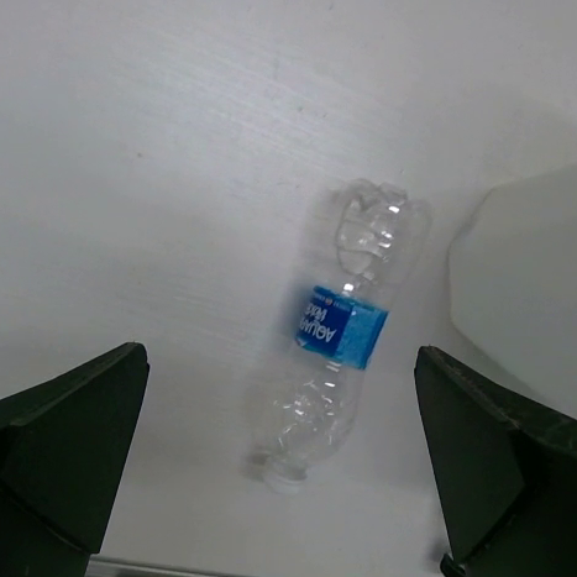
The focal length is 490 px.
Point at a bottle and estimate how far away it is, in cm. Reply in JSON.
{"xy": [383, 227], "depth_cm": 37.4}
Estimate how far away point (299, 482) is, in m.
0.39
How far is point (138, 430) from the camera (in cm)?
35.6
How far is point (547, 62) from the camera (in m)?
0.38
